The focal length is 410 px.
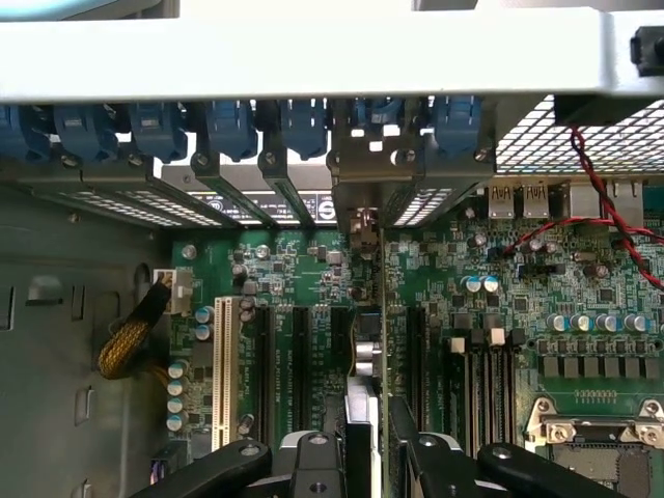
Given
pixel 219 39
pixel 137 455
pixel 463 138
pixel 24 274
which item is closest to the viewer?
pixel 219 39

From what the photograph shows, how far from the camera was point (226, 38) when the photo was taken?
0.08 metres

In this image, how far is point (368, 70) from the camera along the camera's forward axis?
0.255 ft

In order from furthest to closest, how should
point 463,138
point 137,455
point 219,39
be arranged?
point 137,455, point 463,138, point 219,39

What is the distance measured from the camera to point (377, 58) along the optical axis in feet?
0.25

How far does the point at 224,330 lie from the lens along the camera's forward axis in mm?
214

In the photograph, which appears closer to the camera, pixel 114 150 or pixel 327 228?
pixel 114 150

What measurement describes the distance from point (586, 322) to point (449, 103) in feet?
0.55

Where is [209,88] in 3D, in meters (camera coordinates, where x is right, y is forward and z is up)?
(-0.024, 0.079, 0.032)

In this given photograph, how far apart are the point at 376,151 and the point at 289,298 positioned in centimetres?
12.6

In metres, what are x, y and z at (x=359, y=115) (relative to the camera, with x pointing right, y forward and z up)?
(0.008, 0.116, 0.039)

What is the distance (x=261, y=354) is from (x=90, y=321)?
0.09 meters

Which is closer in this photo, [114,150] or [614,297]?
[114,150]

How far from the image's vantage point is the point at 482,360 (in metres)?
0.21

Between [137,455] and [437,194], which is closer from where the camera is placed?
[437,194]

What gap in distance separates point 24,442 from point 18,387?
19 mm

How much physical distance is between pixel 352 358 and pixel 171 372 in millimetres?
97

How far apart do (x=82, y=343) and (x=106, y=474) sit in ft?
0.21

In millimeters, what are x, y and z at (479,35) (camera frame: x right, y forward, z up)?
(28, 77, 42)

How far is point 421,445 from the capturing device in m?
0.11

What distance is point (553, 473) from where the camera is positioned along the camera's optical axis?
0.09m

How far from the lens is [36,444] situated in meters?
0.14

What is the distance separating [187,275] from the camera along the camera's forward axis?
222mm
